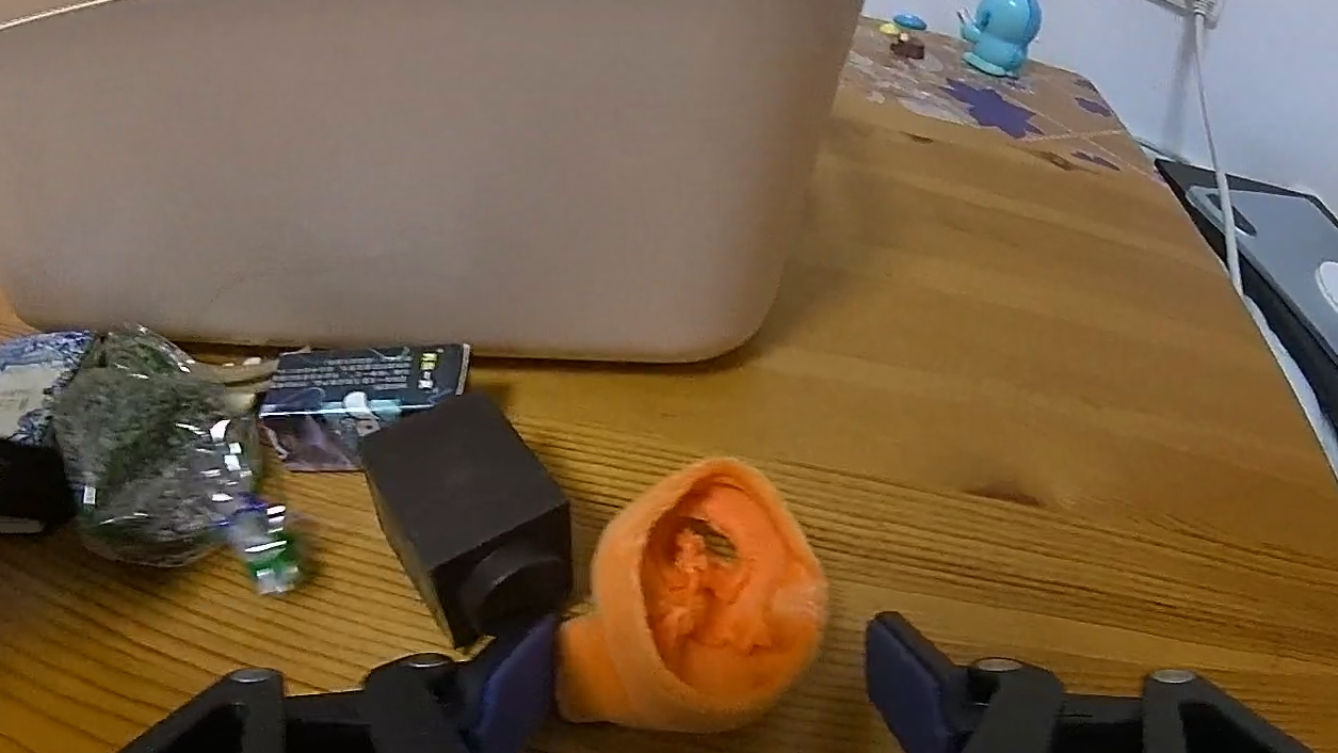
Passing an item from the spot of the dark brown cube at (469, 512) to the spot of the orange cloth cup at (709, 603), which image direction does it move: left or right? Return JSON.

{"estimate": "right"}

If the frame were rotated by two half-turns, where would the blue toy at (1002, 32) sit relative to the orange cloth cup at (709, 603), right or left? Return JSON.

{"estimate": "right"}

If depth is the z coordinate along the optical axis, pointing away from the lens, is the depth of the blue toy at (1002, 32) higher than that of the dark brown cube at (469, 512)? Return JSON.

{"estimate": "yes"}

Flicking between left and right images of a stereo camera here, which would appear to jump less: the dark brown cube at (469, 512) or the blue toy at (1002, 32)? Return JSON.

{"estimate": "the blue toy"}

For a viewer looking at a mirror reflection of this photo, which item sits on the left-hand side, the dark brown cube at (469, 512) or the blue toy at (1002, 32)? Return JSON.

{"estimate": "the blue toy"}

